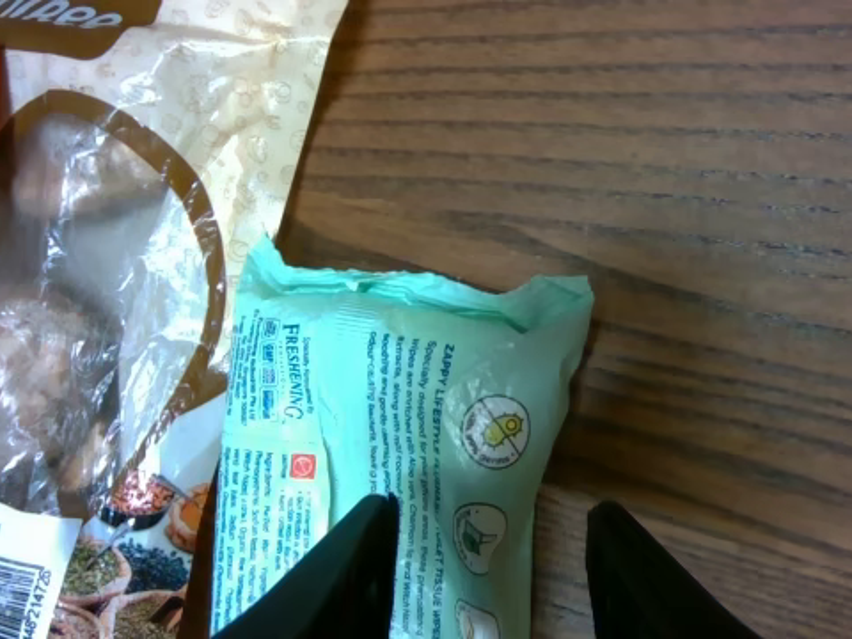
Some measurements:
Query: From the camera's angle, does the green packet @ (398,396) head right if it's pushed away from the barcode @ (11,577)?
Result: yes
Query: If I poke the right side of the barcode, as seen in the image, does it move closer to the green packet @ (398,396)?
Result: no
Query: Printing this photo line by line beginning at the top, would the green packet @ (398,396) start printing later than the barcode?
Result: no
